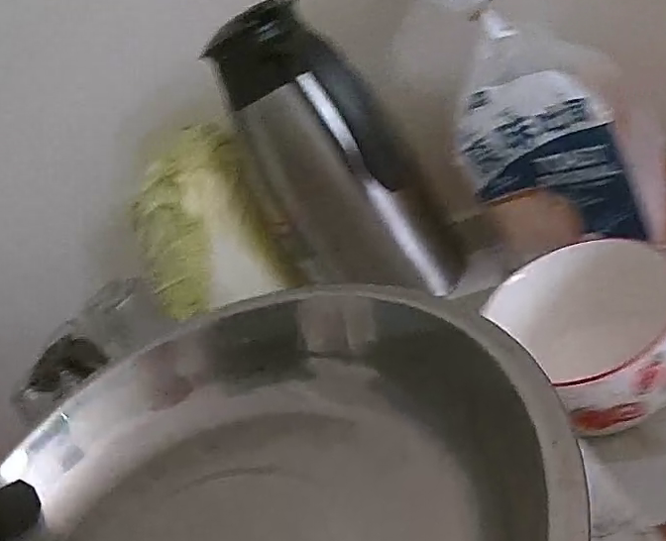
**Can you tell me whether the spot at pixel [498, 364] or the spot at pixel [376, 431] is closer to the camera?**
The spot at pixel [498, 364]

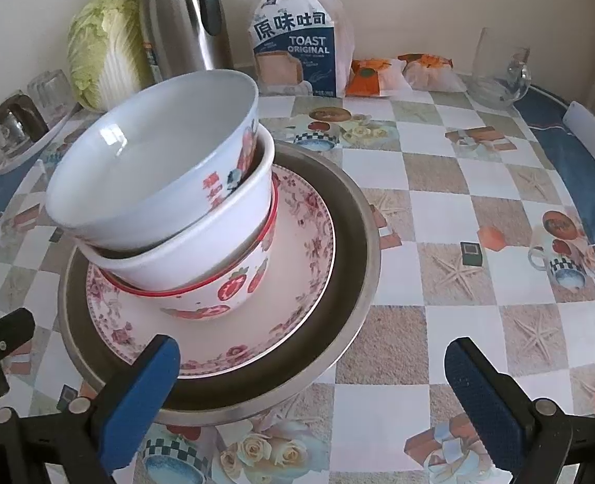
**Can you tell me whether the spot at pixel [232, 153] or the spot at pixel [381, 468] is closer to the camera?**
The spot at pixel [232, 153]

